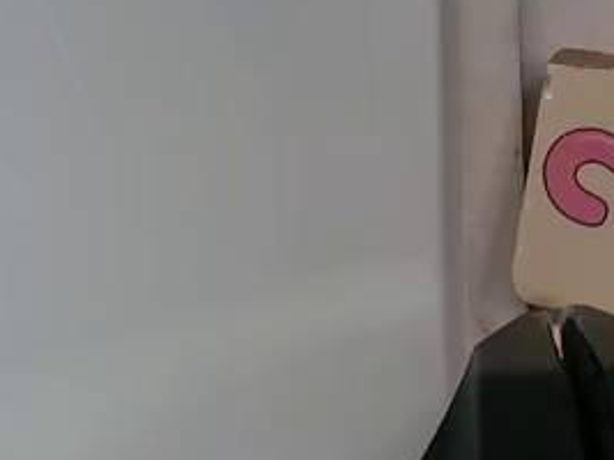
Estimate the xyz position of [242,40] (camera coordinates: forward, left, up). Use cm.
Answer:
(12.9, 0.8, 2.6)

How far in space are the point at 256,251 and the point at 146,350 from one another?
1.9 cm

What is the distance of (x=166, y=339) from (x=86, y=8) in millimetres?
48

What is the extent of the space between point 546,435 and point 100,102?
8.4 centimetres

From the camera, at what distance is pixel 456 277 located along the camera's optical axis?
0.385ft

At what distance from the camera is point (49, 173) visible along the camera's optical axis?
13.0 centimetres

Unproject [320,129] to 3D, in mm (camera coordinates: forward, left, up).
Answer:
(125, -2, 14)

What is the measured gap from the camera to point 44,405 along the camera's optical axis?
12.4 centimetres

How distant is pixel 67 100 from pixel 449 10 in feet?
0.176

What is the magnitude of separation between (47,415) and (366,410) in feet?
0.135

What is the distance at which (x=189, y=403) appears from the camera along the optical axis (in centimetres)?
12.1

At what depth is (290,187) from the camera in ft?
0.407

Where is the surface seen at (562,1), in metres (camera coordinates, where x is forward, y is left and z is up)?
(0.121, -0.035, 0.032)

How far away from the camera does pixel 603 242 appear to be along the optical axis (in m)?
0.111

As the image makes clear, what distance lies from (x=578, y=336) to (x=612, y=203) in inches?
1.14

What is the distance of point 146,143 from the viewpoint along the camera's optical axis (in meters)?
0.129

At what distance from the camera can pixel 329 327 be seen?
120 millimetres

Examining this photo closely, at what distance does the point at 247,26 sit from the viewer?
13.0 centimetres
